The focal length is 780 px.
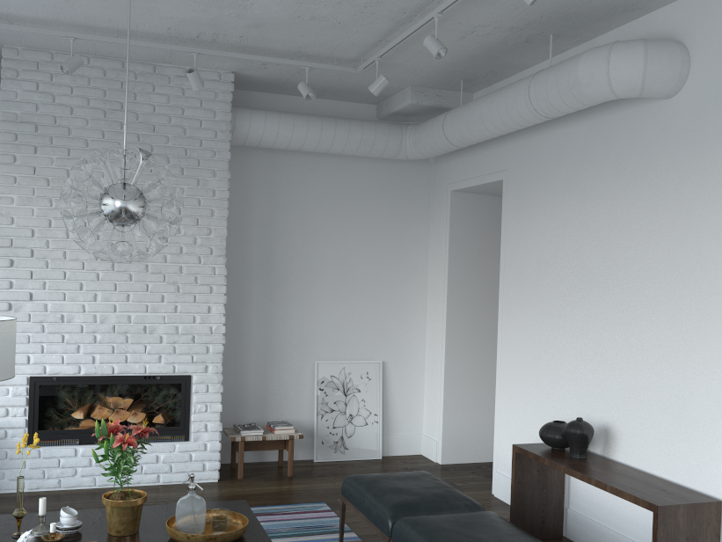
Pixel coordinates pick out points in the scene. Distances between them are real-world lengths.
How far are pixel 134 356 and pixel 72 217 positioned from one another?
2.63 metres

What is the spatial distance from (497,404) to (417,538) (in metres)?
2.48

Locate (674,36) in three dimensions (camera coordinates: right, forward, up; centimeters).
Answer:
(172, 430, 129)

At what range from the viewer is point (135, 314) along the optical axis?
5.91m

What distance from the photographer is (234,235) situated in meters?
6.73

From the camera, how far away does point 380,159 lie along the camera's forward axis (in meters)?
7.17

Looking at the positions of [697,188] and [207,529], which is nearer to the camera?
[207,529]

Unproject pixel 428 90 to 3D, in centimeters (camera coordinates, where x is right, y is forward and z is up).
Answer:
(56, 645, 149)

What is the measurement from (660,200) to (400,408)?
359cm

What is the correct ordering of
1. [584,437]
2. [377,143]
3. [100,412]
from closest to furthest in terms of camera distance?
1. [584,437]
2. [100,412]
3. [377,143]

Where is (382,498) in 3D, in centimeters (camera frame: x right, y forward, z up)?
(12, 423, -124)

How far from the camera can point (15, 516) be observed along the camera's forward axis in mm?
3554

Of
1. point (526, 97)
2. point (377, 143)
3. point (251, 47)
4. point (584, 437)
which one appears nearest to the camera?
point (584, 437)

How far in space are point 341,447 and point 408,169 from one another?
261 centimetres

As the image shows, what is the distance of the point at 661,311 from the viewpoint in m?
4.31

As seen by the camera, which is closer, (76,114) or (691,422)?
(691,422)

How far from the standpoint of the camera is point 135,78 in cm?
591

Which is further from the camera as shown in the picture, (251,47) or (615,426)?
(251,47)

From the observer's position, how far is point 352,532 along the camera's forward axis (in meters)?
4.98

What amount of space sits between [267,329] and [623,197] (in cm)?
337

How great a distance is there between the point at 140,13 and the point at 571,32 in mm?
2677

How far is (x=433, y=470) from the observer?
672 cm

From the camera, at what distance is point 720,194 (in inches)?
155
